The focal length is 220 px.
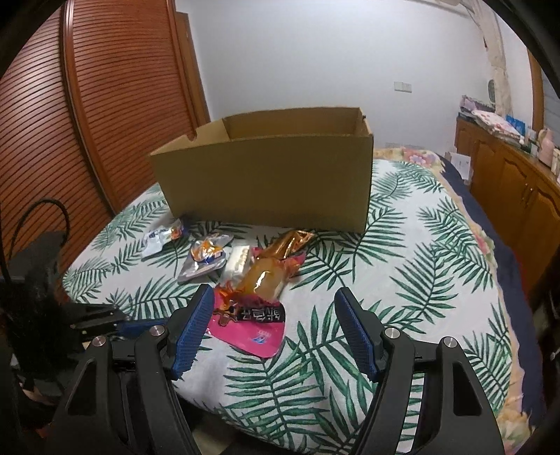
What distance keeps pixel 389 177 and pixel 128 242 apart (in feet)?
1.610

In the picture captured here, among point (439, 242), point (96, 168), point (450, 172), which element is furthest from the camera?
point (450, 172)

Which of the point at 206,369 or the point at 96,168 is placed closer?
the point at 206,369

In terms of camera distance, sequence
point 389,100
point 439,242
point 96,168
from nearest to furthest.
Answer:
point 439,242 < point 96,168 < point 389,100

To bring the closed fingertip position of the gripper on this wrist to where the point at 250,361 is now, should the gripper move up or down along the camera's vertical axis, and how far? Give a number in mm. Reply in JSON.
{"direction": "down", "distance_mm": 70}

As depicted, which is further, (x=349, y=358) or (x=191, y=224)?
(x=191, y=224)

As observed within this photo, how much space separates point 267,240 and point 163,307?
14.9cm

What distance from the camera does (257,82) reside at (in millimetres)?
1719

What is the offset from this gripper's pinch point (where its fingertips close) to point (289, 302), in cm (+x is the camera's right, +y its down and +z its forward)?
(1.4, 3.0, 6.6)

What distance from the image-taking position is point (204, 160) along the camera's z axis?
0.247 meters

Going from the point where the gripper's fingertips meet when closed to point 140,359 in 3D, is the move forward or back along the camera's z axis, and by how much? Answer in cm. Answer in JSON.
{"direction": "back", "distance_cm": 7.4}

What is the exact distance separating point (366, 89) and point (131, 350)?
7.011ft

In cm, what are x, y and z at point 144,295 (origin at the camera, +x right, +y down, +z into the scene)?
(-16.0, 7.7, 22.1)

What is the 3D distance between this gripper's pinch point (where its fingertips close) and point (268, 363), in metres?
0.073

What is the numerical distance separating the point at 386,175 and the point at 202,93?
2244 millimetres

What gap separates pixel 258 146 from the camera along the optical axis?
0.214 meters

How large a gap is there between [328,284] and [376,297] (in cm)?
5.1

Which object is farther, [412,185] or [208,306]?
[412,185]

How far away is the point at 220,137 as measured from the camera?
0.434 meters

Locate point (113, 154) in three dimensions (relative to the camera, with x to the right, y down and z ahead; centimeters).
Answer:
(-66.9, -32.5, 67.1)

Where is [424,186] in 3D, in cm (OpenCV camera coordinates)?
(27.5, -8.4, 31.9)

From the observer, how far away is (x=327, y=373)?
0.446 ft

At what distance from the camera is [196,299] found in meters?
0.099

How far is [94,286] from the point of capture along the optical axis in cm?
24.0

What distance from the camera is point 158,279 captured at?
0.791ft

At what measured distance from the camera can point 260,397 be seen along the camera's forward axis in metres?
0.126

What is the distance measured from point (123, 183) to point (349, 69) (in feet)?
6.285
